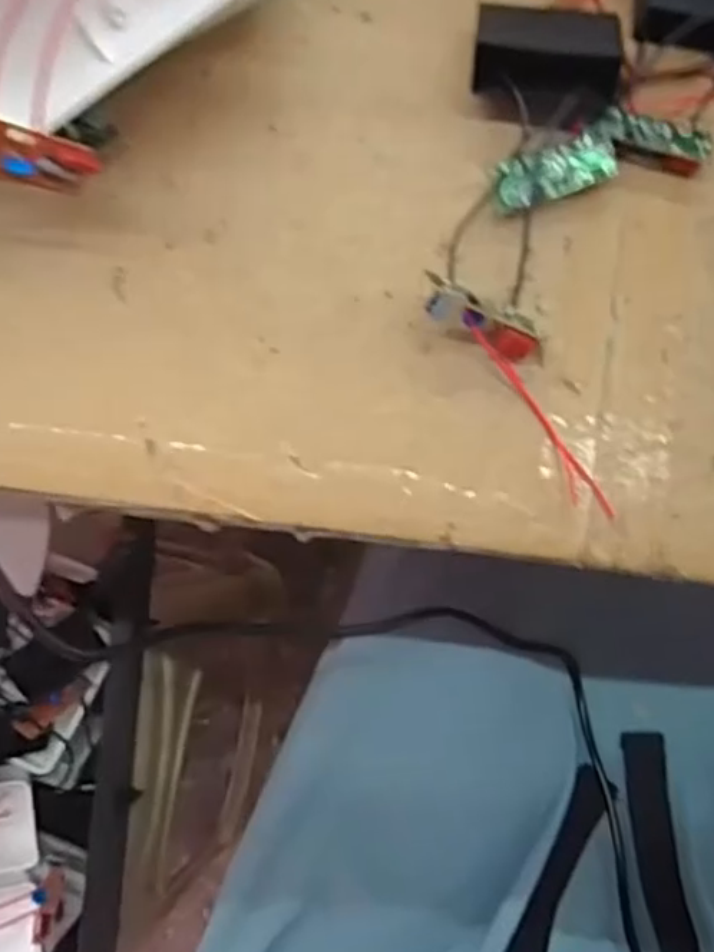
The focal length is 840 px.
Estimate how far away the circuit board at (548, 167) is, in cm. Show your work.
Opposite edges: (493, 190), (614, 150)
Actual size ≈ 4.3 cm
Size in pixels = √((614 - 493)² + (190 - 150)²) = 127 px
Depth = focal length · actual size / size in pixels = 840 · 4.3 / 127 = 28.4 cm
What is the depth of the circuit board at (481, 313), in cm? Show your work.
Opposite edges: (429, 293), (541, 350)
Actual size ≈ 4.2 cm
Size in pixels = √((541 - 429)² + (350 - 293)²) = 126 px
Depth = focal length · actual size / size in pixels = 840 · 4.2 / 126 = 28.0 cm
